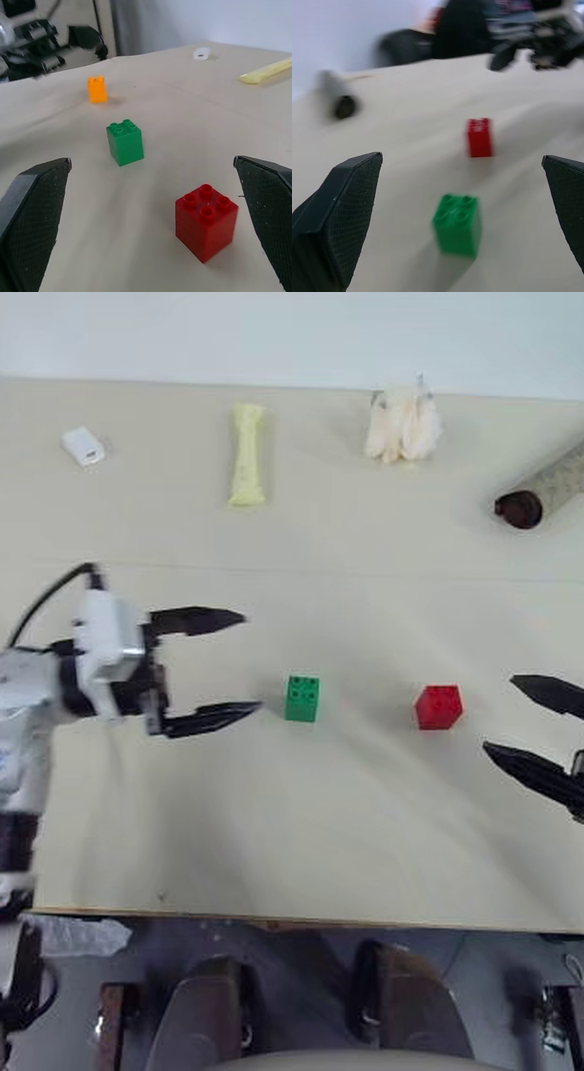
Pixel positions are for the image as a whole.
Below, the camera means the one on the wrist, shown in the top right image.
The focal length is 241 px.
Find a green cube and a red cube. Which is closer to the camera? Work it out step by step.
Green cube: at (458, 224), depth ≈ 18.3 cm
Red cube: at (478, 138), depth ≈ 30.6 cm
Comparison: 18.3 < 30.6
Answer: green cube
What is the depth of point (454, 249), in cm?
19.7
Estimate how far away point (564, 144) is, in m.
0.31
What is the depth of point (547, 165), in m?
0.10
